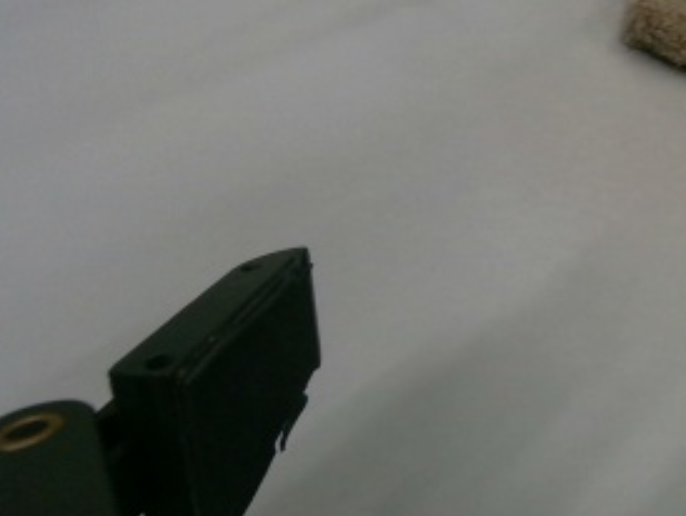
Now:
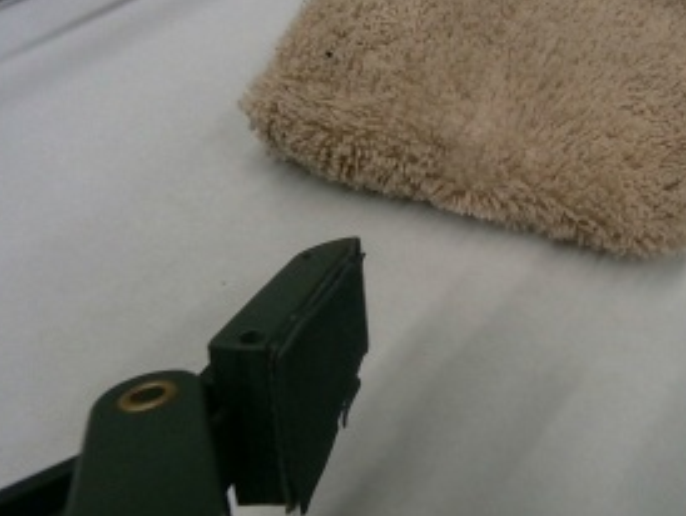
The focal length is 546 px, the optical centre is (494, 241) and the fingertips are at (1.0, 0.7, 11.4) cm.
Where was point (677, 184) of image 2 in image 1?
out of view
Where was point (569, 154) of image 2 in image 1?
out of view
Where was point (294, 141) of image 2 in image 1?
[666, 26]
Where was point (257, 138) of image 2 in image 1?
[633, 23]
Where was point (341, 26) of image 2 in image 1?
out of view
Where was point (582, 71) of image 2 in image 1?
out of view
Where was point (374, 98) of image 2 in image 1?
out of view
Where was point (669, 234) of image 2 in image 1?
out of view
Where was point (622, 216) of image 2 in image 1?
out of view
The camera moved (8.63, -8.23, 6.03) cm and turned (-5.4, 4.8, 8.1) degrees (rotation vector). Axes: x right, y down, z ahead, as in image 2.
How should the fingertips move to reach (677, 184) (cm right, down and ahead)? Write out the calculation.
In image 1: out of view, so can't triangulate
Depth by eye ~ 14.6 cm
Right of the camera = (x - centre x) * depth / focal length = (677 - 494) * 14.6 / 546 = 4.9 cm
Down from the camera = (y - centre y) * depth / focal length = (184 - 241) * 14.6 / 546 = -1.5 cm
Offset = (right, down, depth) - fingertips = (4.9, -1.5, 14.6) - (1.0, 0.7, 11.4) = (3.9, -2.2, 3.2) cm
Between the fingers? no
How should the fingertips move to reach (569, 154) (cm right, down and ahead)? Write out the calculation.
In image 1: out of view, so can't triangulate
Depth by eye ~ 14.7 cm
Right of the camera = (x - centre x) * depth / focal length = (569 - 494) * 14.7 / 546 = 2.0 cm
Down from the camera = (y - centre y) * depth / focal length = (154 - 241) * 14.7 / 546 = -2.3 cm
Offset = (right, down, depth) - fingertips = (2.0, -2.3, 14.7) - (1.0, 0.7, 11.4) = (1.0, -3.0, 3.3) cm
Between the fingers? no
